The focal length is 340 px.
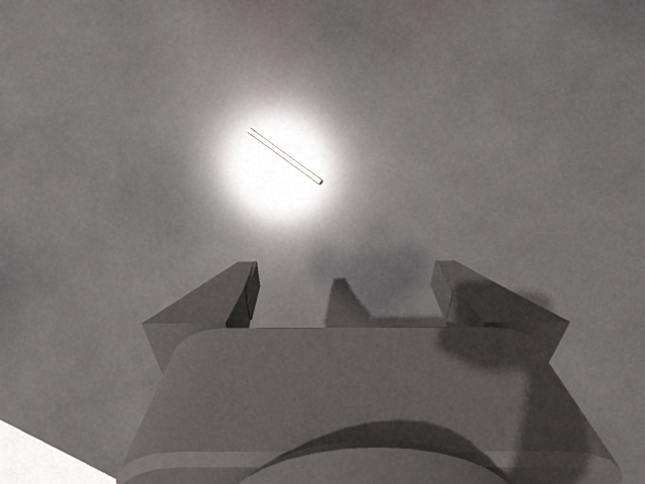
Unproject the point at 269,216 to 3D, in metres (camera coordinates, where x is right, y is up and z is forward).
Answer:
(-0.045, 0.022, 0.289)

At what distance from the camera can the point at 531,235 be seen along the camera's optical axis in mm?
259

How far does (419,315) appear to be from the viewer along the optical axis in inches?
10.80

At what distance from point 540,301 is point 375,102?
20.3 cm

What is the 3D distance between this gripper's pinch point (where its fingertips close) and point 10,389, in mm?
383

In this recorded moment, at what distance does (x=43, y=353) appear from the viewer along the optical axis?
32.8 centimetres

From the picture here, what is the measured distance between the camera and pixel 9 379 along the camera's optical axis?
0.335 metres

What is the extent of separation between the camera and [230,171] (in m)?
0.292

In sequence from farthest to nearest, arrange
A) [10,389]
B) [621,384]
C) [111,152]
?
[10,389] > [111,152] > [621,384]

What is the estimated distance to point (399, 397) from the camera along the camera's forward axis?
89 mm

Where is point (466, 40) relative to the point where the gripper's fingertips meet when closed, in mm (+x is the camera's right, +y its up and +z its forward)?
(99, 171, 86)

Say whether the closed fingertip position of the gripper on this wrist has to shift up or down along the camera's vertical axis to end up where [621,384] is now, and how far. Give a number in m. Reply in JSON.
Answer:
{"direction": "down", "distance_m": 0.092}

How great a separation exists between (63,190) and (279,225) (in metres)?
0.211

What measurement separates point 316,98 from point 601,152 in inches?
8.63

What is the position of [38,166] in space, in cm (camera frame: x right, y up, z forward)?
(-26.8, 7.1, 31.9)

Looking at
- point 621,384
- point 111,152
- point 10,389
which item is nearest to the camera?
point 621,384

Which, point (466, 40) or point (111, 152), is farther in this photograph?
point (111, 152)

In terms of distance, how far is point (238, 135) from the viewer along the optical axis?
0.290 meters

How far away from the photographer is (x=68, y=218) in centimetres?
31.7

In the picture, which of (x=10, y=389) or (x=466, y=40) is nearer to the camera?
(x=466, y=40)

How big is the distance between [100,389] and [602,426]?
1.409 ft

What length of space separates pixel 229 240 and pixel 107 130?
15.2 centimetres

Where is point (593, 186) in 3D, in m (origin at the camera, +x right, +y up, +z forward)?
(0.202, 0.042, 0.252)

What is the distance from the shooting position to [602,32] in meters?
0.246

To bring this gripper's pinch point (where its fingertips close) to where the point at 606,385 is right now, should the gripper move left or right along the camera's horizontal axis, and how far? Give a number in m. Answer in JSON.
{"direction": "right", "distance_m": 0.204}

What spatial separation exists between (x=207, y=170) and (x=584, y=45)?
0.308 meters
